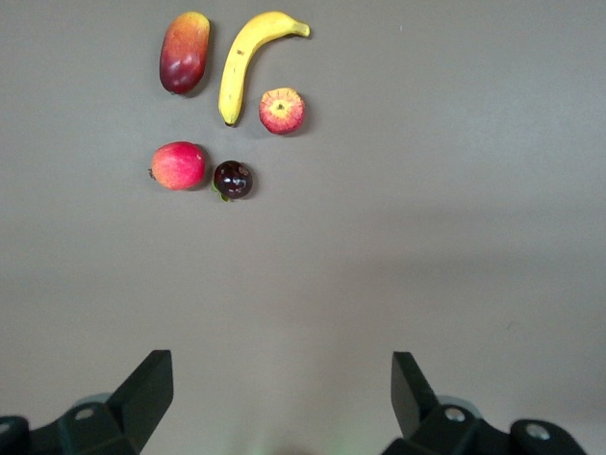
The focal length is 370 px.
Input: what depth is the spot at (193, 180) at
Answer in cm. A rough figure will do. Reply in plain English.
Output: It's about 58cm away.
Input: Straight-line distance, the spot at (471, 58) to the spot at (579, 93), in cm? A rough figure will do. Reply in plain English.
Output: They're about 18cm apart.
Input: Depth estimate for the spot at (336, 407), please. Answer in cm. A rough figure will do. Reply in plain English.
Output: I'd estimate 68cm.
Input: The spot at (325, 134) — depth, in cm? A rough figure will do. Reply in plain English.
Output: Roughly 61cm from the viewpoint.
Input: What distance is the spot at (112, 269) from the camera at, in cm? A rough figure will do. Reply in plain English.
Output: Its depth is about 66cm.
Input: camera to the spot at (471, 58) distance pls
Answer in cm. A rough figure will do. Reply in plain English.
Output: It's 58cm away.
